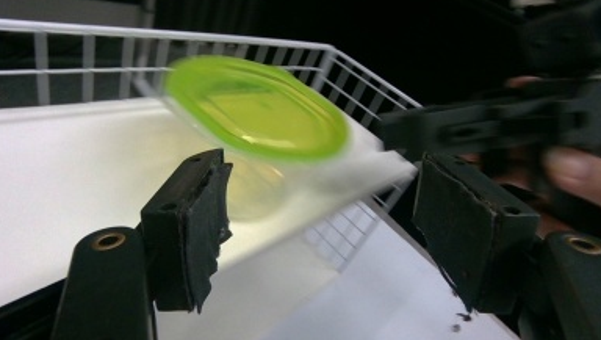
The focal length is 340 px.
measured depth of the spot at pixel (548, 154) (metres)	0.18
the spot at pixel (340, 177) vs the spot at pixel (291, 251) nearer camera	spot at pixel (340, 177)
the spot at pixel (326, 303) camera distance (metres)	0.42
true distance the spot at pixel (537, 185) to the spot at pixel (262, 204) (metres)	0.16
